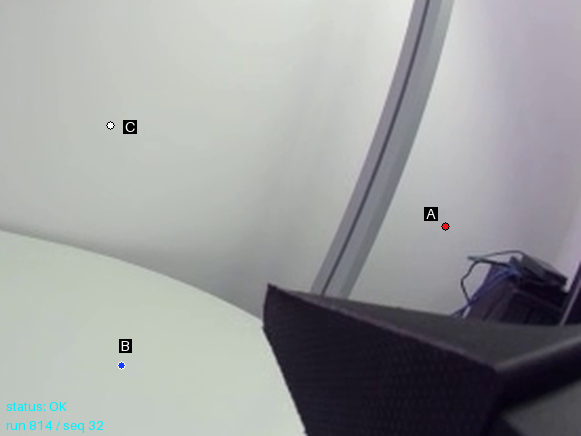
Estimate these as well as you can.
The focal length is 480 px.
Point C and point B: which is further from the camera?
point C
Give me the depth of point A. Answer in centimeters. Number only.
123.9
